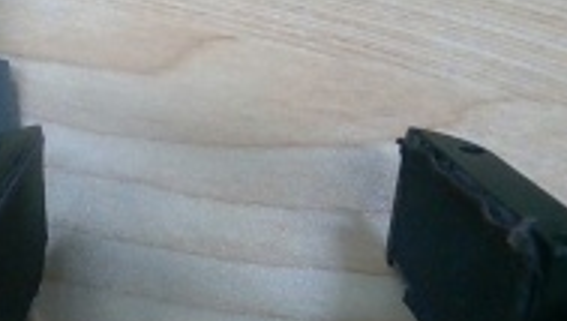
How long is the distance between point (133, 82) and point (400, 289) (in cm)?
6.2

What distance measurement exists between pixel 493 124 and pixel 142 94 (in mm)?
67

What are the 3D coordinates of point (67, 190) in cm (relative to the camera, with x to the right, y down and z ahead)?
(-3.9, 0.5, 11.3)

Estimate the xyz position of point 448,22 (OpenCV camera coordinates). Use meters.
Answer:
(0.033, -0.029, 0.145)

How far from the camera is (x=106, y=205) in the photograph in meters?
0.113

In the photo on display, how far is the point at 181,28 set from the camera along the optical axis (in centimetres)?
13.4

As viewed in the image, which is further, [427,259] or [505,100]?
[505,100]

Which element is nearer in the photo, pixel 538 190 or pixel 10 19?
pixel 538 190

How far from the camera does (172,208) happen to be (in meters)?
0.115

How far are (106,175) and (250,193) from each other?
2.6cm

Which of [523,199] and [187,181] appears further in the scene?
[187,181]

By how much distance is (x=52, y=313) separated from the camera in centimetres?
10.2

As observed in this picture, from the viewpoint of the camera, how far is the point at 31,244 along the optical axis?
81 mm

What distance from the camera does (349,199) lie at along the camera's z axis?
0.121 m

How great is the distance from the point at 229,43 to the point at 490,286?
75 mm

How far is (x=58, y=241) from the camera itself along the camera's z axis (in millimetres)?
108

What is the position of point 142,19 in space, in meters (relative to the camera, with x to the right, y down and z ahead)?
(-0.030, -0.030, 0.133)

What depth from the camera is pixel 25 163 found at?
7.9 cm

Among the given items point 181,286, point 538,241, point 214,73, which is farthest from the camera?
point 214,73

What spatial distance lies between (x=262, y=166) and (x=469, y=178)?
4.6 cm

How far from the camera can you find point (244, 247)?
114mm

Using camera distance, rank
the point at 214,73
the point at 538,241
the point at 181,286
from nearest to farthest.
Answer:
the point at 538,241, the point at 181,286, the point at 214,73

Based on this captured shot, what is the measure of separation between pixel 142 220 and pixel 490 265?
0.191 feet
